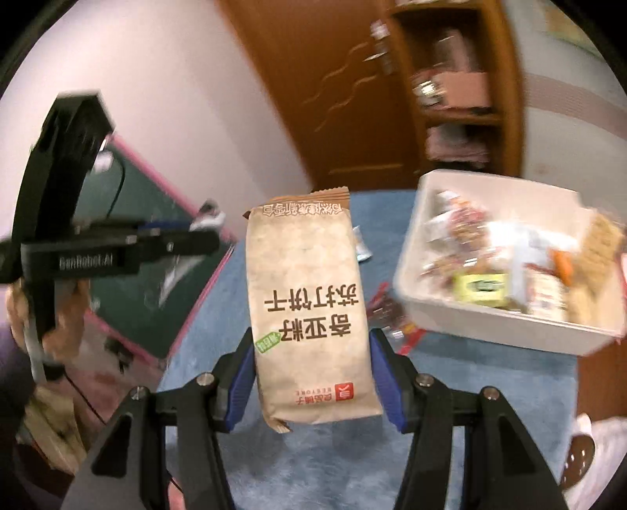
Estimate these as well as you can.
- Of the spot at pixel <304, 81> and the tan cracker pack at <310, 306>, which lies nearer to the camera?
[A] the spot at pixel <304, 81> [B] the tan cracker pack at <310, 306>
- [B]
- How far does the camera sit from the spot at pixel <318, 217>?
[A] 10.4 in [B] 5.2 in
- [B]
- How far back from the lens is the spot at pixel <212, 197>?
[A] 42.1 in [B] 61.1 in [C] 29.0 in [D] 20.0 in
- [A]
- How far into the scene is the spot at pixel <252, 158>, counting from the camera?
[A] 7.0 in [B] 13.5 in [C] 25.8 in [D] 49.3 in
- [D]
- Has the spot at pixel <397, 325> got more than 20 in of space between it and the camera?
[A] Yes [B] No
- [B]
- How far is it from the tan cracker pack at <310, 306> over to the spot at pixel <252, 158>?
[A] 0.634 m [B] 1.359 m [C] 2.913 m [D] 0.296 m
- [B]
